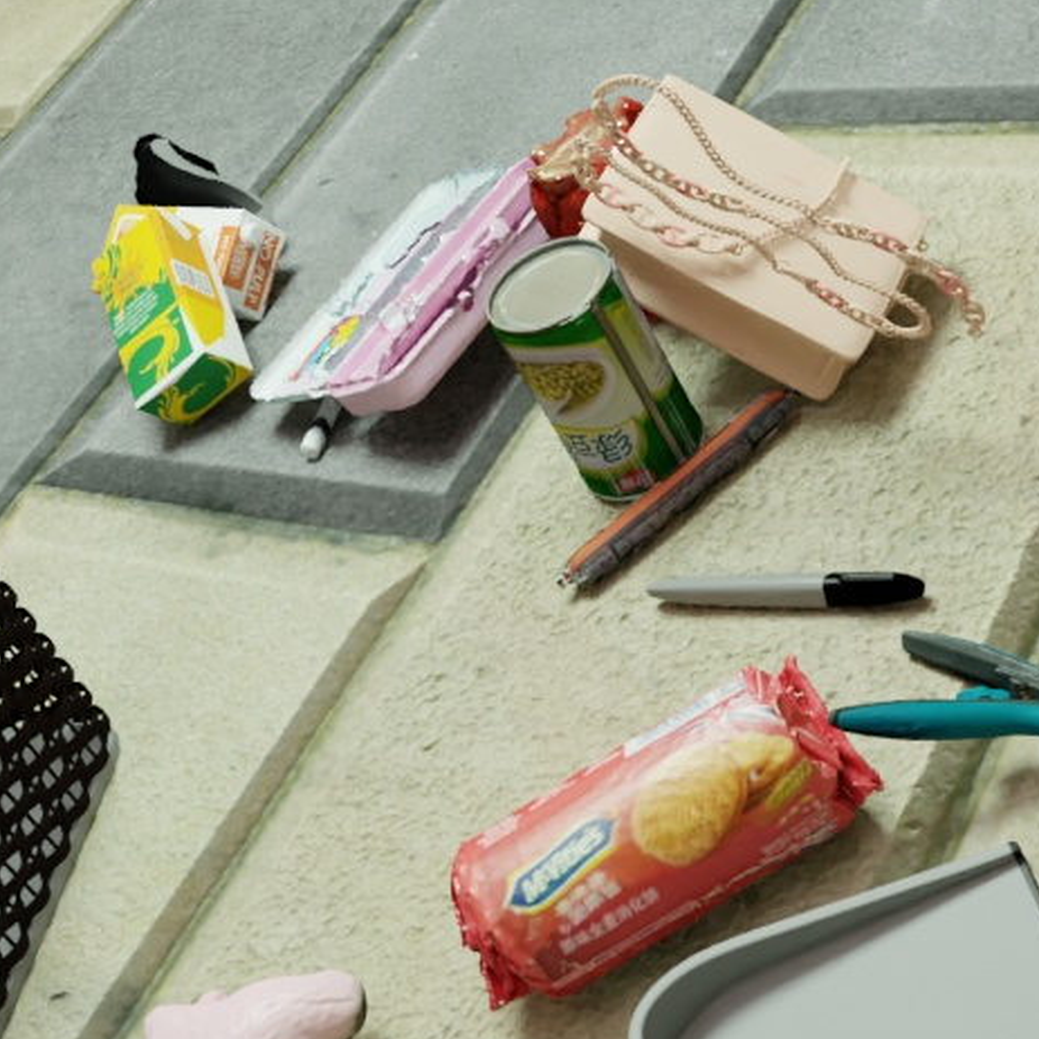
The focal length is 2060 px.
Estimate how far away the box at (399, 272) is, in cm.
117.1
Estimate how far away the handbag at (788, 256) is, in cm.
96.8
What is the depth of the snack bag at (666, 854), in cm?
82.4
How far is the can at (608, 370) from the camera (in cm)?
100.3
